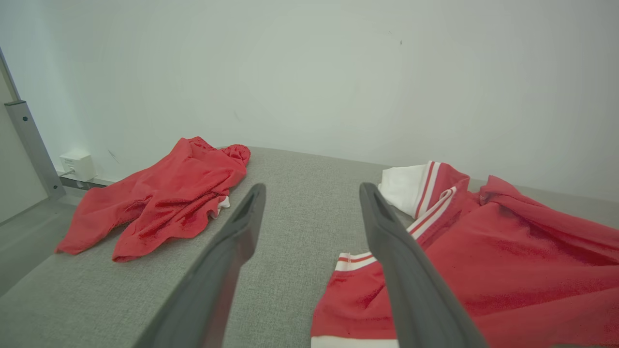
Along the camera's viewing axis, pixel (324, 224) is 29 centimetres out.
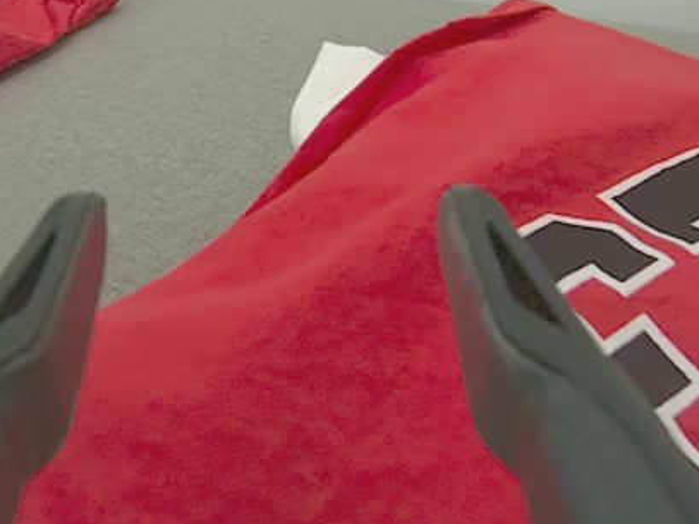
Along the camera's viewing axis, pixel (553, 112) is 24 centimetres out.
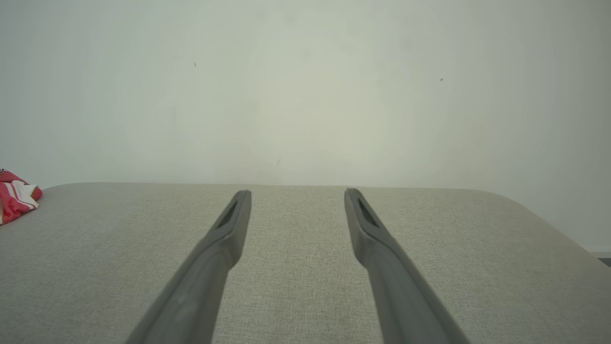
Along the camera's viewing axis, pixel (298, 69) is 53 centimetres out.
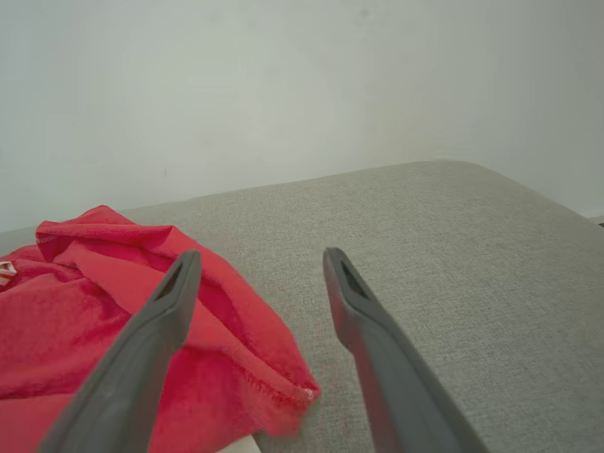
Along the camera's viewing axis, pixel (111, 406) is 6 centimetres out.
